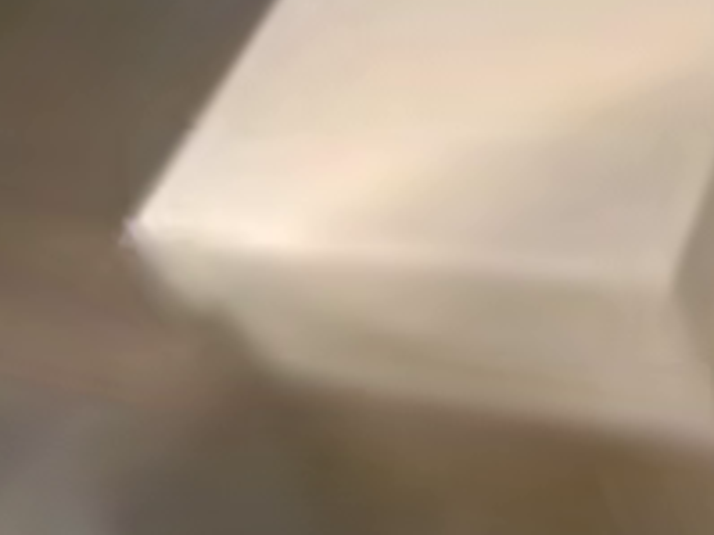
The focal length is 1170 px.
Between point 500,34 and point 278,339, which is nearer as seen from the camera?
point 500,34

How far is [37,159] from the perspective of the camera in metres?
0.662

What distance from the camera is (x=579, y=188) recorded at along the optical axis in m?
0.324

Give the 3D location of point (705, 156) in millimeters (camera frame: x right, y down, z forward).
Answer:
(96, -31, 311)

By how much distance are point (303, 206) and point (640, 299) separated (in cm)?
11.8

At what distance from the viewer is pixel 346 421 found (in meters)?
0.451

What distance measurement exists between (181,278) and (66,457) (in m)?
0.125

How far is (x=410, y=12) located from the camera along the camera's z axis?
410mm

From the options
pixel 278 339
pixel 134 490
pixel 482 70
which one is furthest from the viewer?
pixel 134 490

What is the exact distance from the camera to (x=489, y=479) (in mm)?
403

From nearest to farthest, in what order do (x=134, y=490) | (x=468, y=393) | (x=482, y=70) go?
(x=482, y=70) → (x=468, y=393) → (x=134, y=490)

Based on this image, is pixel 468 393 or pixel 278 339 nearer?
pixel 468 393

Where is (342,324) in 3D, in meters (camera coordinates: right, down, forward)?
(-0.003, 0.020, 0.406)

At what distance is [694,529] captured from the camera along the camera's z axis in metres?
0.354

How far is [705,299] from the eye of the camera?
313 millimetres

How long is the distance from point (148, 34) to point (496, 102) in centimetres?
37.3

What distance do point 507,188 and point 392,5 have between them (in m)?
0.111

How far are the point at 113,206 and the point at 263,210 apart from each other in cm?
24.1

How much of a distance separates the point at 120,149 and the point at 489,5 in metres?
0.291

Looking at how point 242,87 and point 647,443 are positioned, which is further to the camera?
point 242,87

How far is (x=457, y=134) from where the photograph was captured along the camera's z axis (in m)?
0.361

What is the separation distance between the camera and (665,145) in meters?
0.319

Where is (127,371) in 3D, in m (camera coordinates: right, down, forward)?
(-0.095, 0.045, 0.526)
